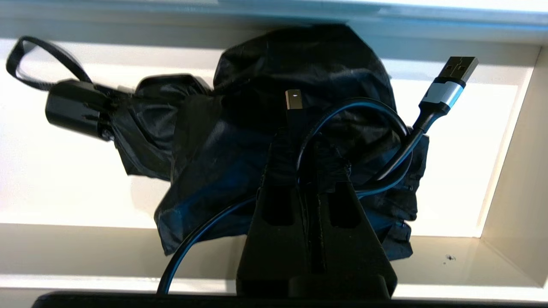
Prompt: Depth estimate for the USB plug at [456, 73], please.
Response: 130 mm.

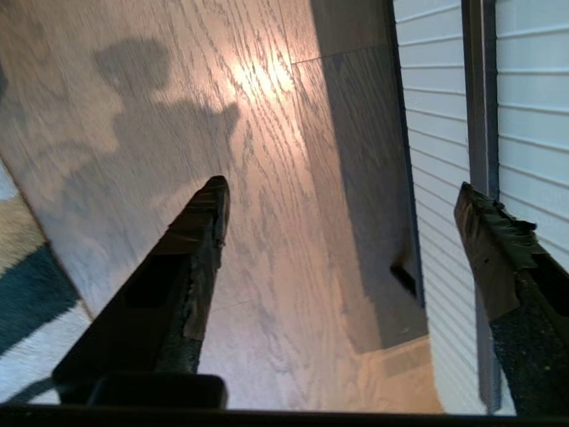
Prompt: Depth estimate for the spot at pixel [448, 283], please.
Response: 387 mm.

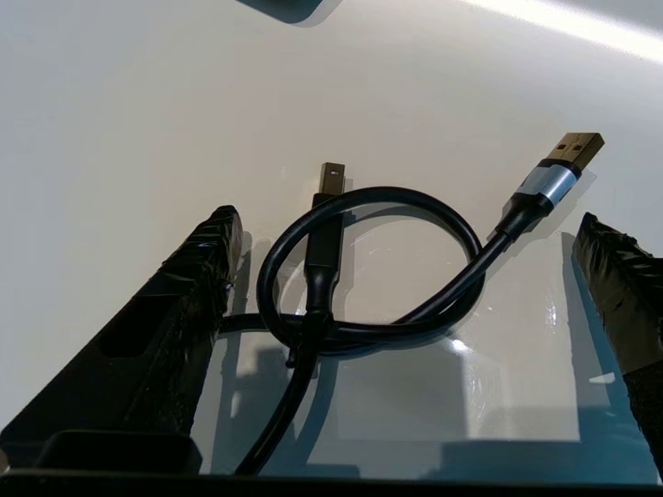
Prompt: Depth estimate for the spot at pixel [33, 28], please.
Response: 159 mm.

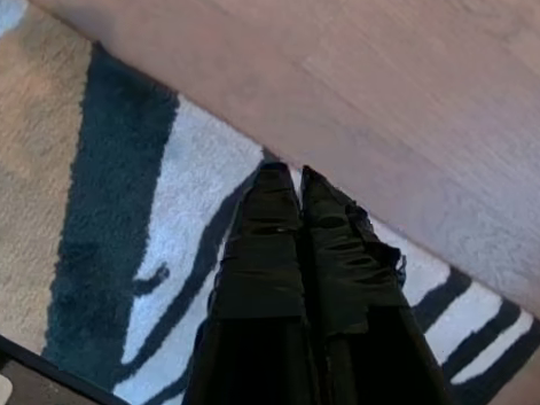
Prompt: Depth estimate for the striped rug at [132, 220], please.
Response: 732 mm.

